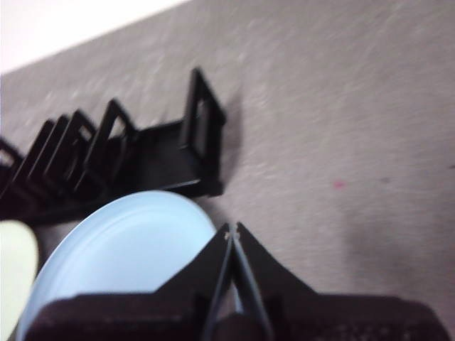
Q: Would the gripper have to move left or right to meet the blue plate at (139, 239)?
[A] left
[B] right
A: A
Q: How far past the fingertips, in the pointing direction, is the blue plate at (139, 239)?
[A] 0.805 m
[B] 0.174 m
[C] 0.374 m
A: B
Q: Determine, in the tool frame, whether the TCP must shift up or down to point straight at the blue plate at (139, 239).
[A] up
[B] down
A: B
